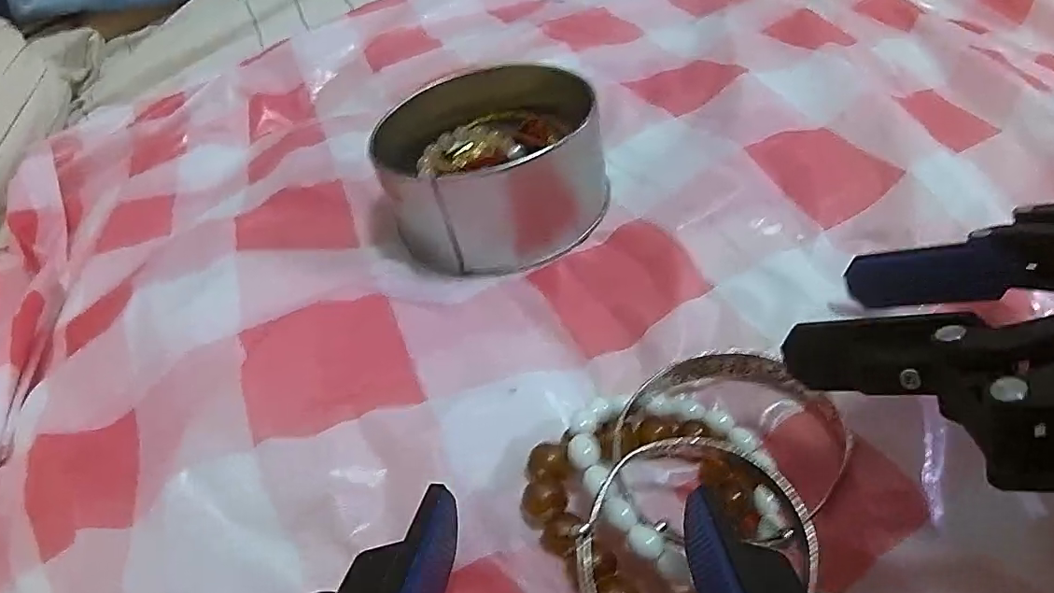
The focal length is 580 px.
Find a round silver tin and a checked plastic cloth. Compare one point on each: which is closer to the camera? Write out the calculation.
Round silver tin: pixel (492, 176), depth ≈ 19.7 cm
Checked plastic cloth: pixel (197, 400), depth ≈ 15.8 cm
Comparison: 15.8 < 19.7
Closer: checked plastic cloth
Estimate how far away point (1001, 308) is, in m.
0.167
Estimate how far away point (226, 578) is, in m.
0.127
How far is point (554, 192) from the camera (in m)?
0.213
